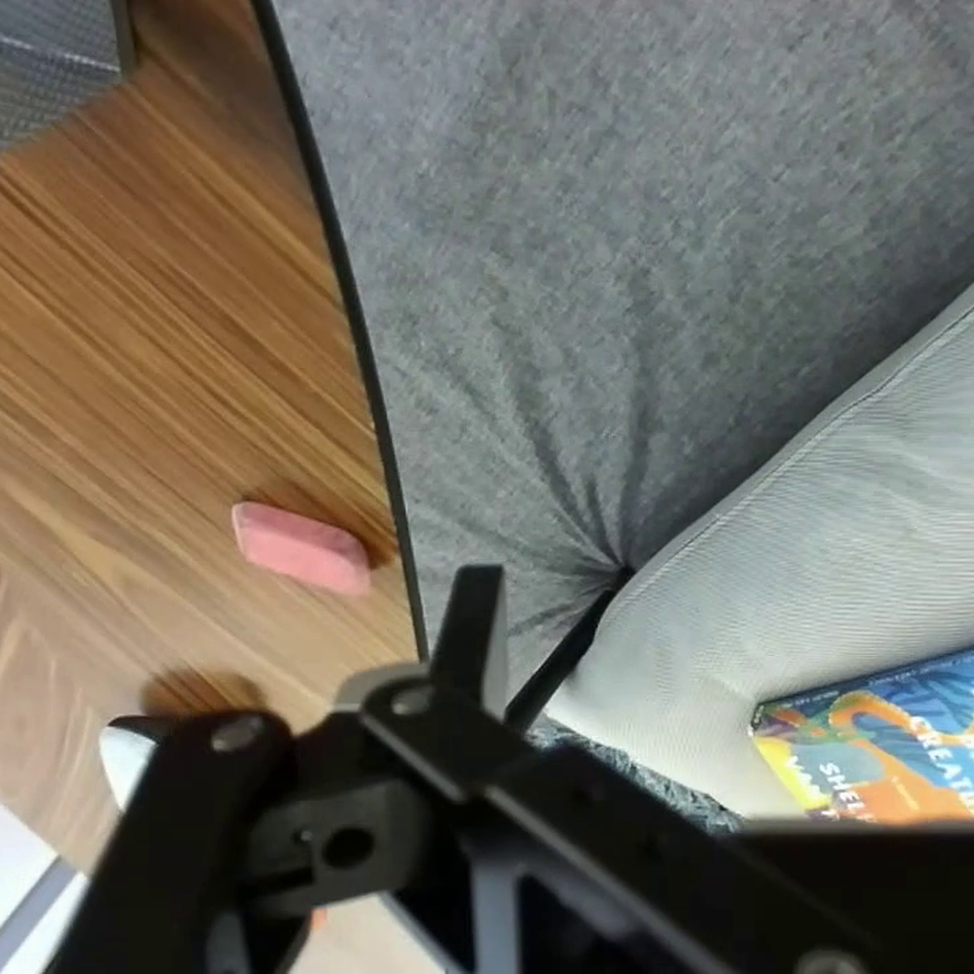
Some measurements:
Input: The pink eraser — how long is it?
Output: 5.3 cm
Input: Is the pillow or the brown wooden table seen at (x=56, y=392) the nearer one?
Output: the brown wooden table
